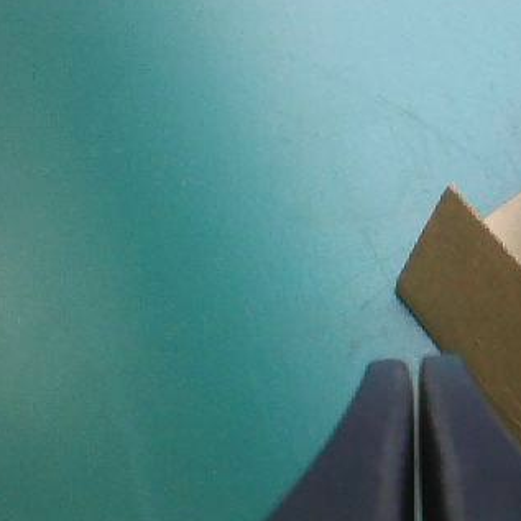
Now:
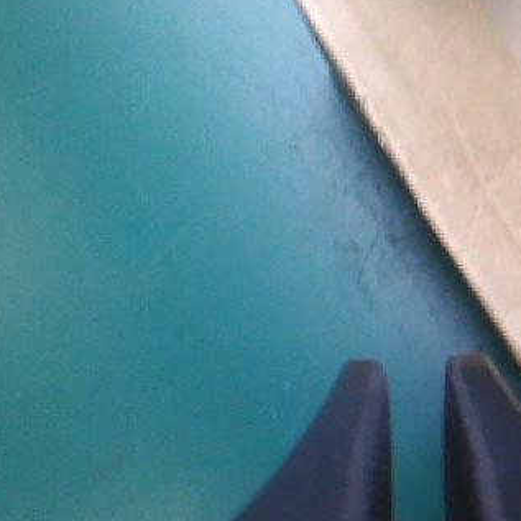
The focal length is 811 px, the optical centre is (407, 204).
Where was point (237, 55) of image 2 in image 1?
[452, 143]
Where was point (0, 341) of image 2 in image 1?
[223, 366]
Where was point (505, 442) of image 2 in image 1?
on the gripper
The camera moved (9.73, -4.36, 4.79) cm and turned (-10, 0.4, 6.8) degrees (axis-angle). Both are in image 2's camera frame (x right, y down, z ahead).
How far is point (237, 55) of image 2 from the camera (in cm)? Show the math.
Match in image 1: (452, 143)
Lens distortion: small
Without the rotation = (452, 143) rotated by (10, -0.4, -6.8) degrees = (431, -7)
Shift in x = 431 - 237 = 194 px
Pixels from centre = 431 - 407 = 24 px
Depth = (focal length * move right - pixels from centre * move ahead) / shift = (811 * 9.73 - 24 * 4.79) / 194 = (7891.03 - 114.96) / 194 = 7776.07 / 194 = 40.1 cm
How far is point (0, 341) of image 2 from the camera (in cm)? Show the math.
Match in image 1: (223, 366)
Lens distortion: small
Without the rotation = (223, 366) rotated by (10, -0.4, -6.8) degrees = (233, 243)
Shift in x = 233 - 0 = 233 px
Pixels from centre = 233 - 407 = -174 px
Depth = (focal length * move right - pixels from centre * move ahead) / shift = (811 * 9.73 - (-174) * 4.79) / 233 = (7891.03 - (-833.46)) / 233 = 8724.49 / 233 = 37.4 cm
